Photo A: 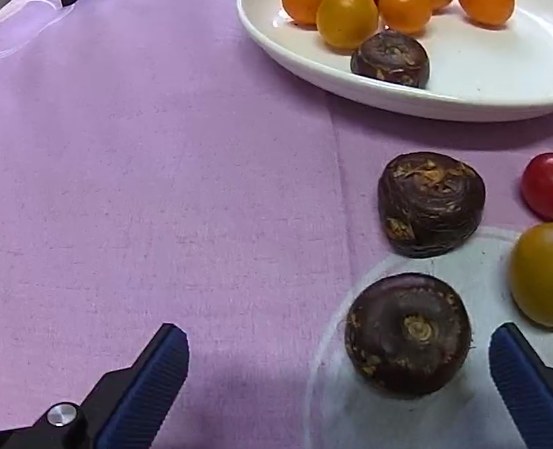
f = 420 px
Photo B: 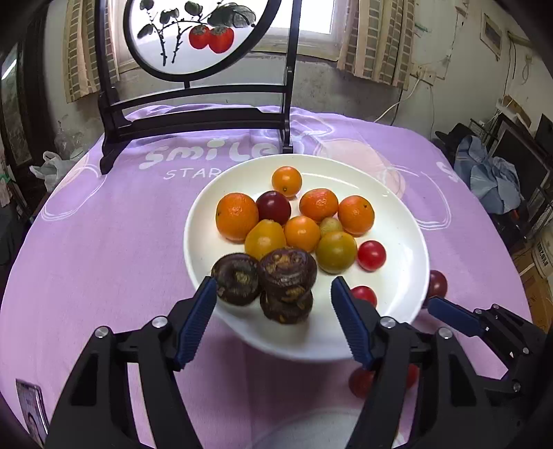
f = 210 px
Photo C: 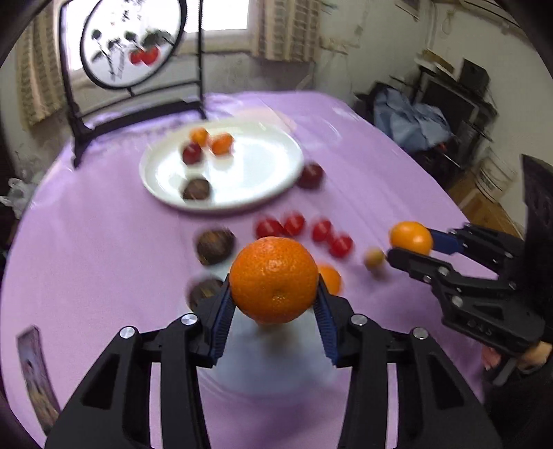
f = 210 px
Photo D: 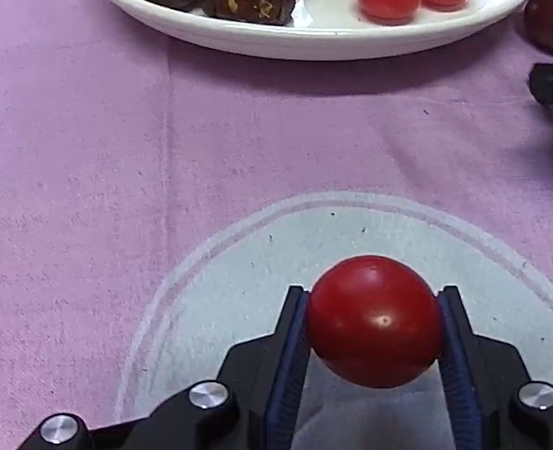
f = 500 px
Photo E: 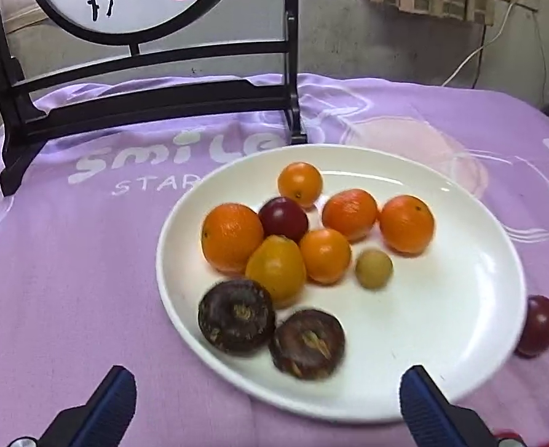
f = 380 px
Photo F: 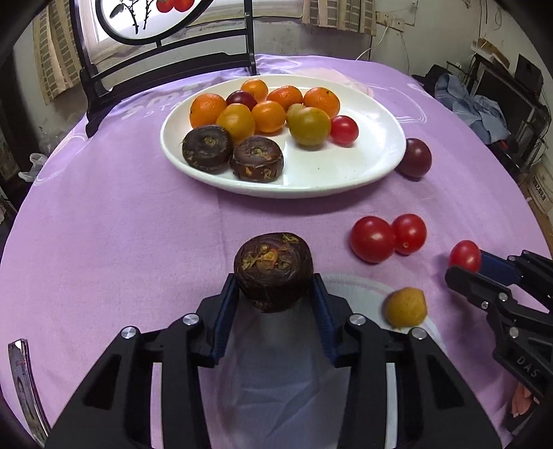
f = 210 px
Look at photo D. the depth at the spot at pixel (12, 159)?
0.182 m

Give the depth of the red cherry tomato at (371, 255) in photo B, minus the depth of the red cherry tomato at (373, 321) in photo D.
0.083 m

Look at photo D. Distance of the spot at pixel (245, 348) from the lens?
0.102 m

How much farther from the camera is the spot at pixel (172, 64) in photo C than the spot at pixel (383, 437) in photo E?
0.549 m

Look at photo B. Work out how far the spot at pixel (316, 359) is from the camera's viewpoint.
0.122 m

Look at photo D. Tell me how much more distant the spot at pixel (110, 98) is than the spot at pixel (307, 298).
0.078 m

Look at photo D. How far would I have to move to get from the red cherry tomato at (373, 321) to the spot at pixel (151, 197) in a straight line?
0.099 m

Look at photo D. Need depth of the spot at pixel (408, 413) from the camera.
0.134 m

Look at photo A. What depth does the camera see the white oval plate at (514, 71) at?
0.221 m

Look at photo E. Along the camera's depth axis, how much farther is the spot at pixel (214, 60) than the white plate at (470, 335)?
0.769 m

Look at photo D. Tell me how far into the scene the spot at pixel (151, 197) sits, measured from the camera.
0.173 m

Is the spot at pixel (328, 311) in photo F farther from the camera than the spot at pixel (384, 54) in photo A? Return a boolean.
false

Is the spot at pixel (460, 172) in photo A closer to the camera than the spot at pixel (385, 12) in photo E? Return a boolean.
true

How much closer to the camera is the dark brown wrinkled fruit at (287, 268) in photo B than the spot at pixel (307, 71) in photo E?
0.880 m

